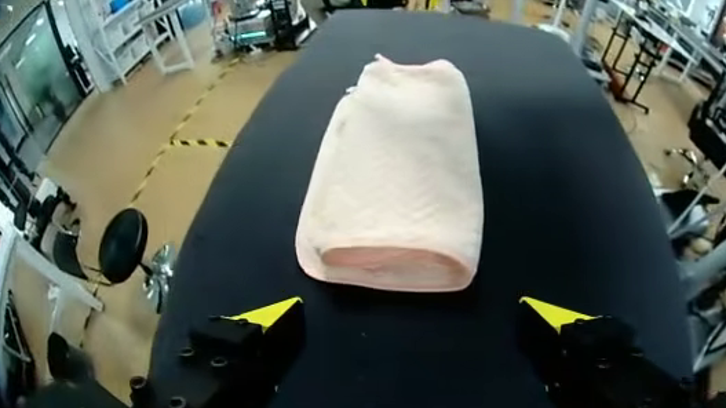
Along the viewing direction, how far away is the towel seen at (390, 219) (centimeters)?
27.6 cm

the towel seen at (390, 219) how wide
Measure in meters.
0.205 m

